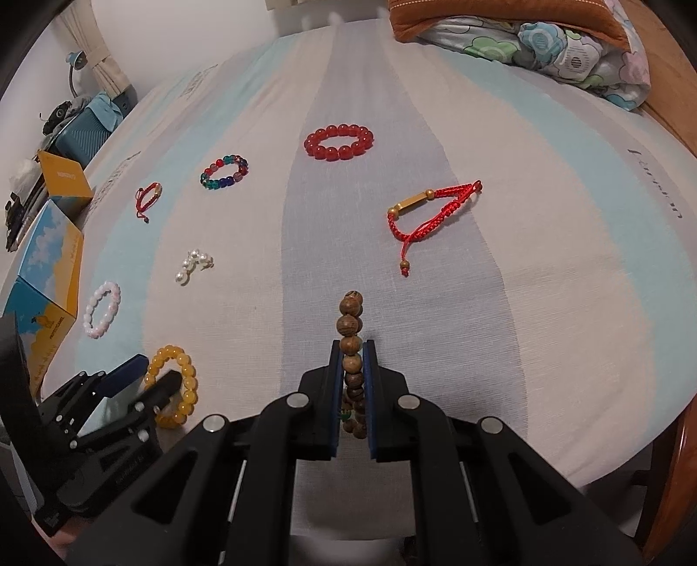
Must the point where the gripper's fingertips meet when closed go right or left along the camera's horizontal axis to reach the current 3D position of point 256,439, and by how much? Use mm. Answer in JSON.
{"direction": "left", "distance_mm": 27}

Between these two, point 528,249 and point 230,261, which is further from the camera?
point 230,261

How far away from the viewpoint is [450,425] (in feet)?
0.22

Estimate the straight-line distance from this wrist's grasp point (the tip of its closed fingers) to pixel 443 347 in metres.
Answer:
0.05

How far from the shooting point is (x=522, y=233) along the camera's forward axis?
17.6cm

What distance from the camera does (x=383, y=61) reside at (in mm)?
444

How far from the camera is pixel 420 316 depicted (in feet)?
0.53

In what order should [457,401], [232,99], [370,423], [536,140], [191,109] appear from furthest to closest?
1. [191,109]
2. [232,99]
3. [536,140]
4. [457,401]
5. [370,423]

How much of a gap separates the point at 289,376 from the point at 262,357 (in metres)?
0.02

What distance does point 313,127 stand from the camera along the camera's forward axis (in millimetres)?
287

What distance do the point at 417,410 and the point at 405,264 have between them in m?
0.11

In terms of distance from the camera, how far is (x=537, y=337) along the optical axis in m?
0.14

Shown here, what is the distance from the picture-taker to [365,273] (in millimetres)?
179

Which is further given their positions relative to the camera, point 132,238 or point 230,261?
point 132,238

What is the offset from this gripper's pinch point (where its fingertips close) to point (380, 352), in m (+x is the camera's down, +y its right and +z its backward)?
(0.004, 0.013, -0.024)

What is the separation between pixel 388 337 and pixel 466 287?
0.06 metres

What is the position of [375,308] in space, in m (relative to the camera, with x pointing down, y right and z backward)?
(0.016, 0.012, -0.167)

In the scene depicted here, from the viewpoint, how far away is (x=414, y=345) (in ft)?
0.50

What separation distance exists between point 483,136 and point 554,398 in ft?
0.87

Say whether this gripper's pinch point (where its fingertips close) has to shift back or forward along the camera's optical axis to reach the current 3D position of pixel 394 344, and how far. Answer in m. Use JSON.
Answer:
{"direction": "forward", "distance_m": 0.025}

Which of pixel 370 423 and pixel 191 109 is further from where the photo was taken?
pixel 191 109

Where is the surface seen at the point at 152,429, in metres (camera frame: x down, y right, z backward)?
(0.089, -0.123, -0.110)

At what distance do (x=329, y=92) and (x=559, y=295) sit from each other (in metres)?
0.43

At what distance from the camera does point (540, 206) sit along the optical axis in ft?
0.61

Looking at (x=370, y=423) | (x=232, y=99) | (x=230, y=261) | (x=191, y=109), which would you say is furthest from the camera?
(x=191, y=109)

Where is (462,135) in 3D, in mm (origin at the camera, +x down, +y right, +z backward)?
(-162, 117, -245)

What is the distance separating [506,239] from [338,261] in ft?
0.41
